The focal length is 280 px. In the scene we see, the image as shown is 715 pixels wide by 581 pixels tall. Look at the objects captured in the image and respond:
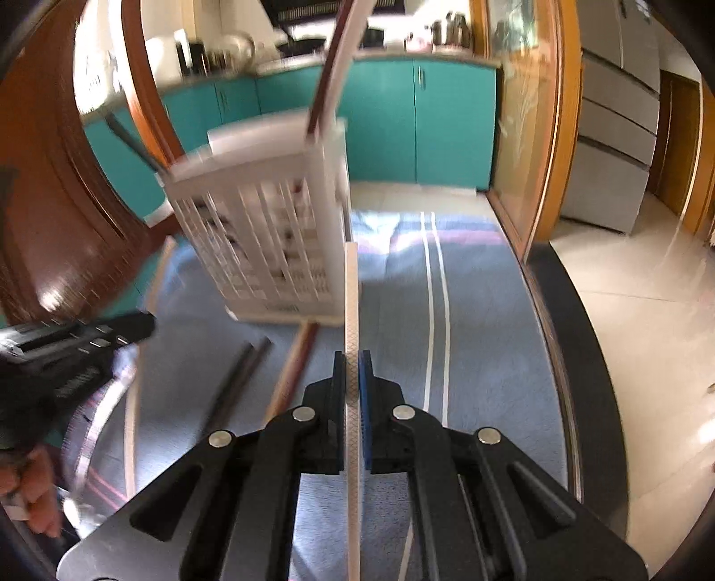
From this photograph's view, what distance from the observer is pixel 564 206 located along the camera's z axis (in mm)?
1100

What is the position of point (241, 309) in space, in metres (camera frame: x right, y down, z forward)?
(-0.108, 0.018, 0.248)

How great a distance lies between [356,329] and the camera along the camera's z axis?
129 millimetres

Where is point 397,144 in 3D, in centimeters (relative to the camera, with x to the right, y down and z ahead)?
(22.5, -75.7, 126.6)

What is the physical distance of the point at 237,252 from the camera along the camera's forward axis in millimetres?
199

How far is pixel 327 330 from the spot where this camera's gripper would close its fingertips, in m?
0.107

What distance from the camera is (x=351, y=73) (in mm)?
1033

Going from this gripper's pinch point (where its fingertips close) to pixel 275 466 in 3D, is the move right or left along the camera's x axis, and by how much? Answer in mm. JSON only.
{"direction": "left", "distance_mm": 20}

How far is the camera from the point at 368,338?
0.725ft

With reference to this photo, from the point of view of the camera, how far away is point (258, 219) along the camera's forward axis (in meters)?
0.176

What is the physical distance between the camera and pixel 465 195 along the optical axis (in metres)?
1.366

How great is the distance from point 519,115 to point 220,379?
1.278 meters

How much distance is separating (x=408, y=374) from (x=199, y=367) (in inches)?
7.05

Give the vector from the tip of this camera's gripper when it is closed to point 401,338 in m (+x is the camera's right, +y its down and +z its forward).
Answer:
(0.038, 0.001, 0.087)

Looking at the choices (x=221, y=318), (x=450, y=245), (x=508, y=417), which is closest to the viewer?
(x=508, y=417)

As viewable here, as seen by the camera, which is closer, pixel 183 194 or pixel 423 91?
pixel 183 194

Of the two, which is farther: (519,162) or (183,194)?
(519,162)

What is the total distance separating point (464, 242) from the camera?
28.4 centimetres

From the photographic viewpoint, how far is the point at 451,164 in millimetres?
1282

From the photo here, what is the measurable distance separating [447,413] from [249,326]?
0.612ft

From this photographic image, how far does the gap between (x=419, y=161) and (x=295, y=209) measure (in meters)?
1.361

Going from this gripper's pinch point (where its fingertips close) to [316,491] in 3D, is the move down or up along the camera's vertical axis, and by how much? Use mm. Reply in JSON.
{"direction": "down", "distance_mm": 87}

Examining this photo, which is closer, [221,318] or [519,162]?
[221,318]

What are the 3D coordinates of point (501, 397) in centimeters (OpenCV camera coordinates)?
(10.2, 7.4, 16.1)

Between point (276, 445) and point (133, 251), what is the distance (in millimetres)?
280

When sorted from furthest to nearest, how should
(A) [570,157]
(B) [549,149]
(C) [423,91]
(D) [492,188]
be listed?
(D) [492,188] > (C) [423,91] > (A) [570,157] > (B) [549,149]

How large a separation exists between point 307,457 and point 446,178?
5.025 feet
